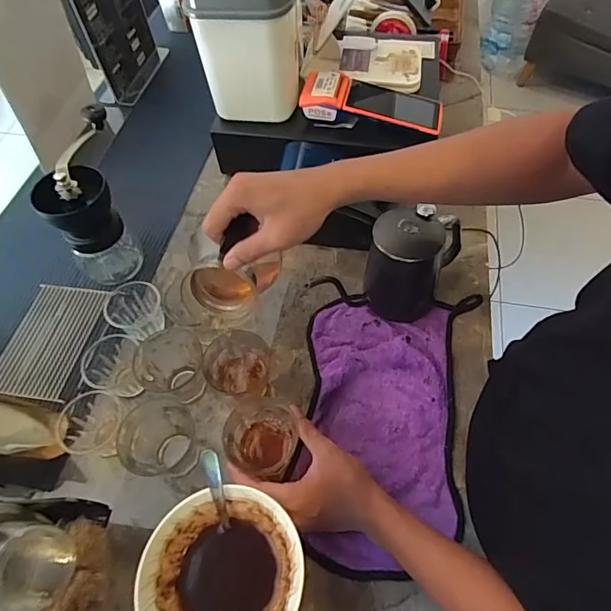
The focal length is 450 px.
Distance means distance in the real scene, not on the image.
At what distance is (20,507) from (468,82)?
3.277 ft

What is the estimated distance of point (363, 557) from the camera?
1.602 feet

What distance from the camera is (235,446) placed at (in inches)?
19.96

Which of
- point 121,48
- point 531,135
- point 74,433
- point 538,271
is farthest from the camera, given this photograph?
point 538,271

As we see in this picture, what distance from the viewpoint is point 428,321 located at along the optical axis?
2.030 feet

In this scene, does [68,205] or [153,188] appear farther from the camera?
[153,188]

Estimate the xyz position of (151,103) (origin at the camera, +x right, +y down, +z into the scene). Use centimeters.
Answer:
(-33.8, -44.6, 99.2)

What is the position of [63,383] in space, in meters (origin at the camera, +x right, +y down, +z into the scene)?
(-0.288, 0.092, 0.566)

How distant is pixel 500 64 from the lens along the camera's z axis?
2.412 m

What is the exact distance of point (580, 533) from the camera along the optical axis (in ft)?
0.831

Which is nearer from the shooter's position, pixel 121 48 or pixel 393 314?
pixel 393 314

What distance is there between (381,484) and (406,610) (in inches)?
4.61

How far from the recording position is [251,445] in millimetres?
532

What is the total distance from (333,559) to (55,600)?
0.255m

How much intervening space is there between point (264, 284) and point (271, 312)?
0.119m

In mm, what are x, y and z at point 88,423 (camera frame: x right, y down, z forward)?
(-253, 137, 557)

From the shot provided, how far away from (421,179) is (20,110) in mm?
650

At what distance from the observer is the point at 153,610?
33.1cm

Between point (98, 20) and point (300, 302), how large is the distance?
663 mm

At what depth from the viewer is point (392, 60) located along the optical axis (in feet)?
2.494

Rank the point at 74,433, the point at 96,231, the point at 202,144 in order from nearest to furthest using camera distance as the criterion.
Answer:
1. the point at 74,433
2. the point at 96,231
3. the point at 202,144

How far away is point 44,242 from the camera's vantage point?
2.521ft
